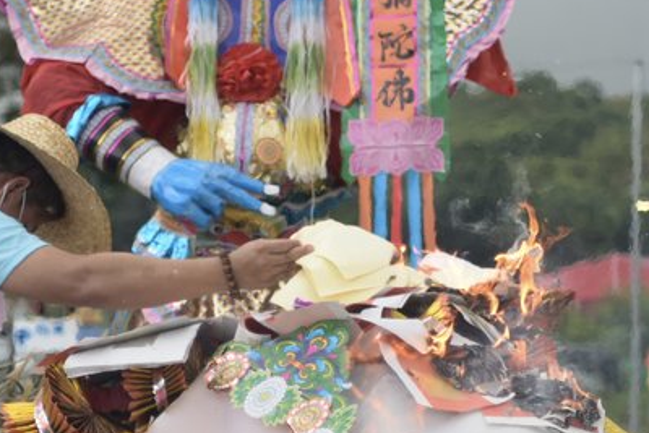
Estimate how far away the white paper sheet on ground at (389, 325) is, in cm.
341.4
